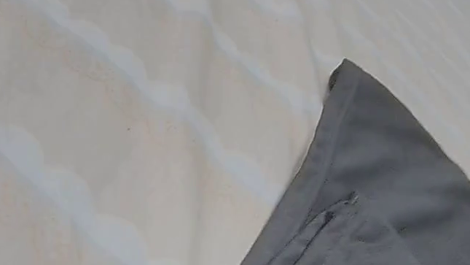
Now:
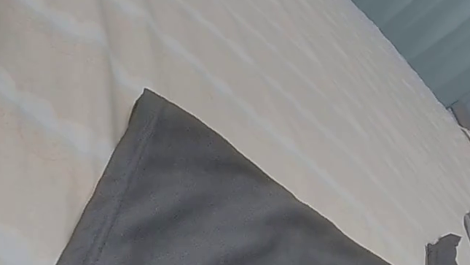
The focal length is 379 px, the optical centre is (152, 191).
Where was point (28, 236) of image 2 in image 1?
[260, 165]
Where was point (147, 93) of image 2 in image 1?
[346, 62]
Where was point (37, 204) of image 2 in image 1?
[265, 140]
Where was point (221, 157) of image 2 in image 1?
[405, 128]
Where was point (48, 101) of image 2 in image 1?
[264, 62]
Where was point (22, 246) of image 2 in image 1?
[257, 171]
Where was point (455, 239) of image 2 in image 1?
out of view
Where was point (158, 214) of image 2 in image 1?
[361, 165]
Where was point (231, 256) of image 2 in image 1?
[419, 213]
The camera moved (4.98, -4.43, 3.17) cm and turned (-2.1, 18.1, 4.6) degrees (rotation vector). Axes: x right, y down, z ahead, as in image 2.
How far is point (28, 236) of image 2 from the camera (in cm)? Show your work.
In image 1: (260, 165)
Lens distortion: small
Corrected for the turn = (260, 165) rotated by (2.1, -18.1, -4.6) degrees = (135, 149)
Parallax in x = 135 - 28 = 107 px
Pixels from centre = 135 - 152 = -17 px
Depth = (focal length * move right - pixels from centre * move ahead) / parallax = (379 * 4.98 - (-17) * 3.17) / 107 = (1887.42 - (-53.89)) / 107 = 1941.31 / 107 = 18.1 cm
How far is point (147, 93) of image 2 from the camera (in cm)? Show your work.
In image 1: (346, 62)
Lens distortion: too large to triangulate
Depth by eye ≈ 25.0 cm
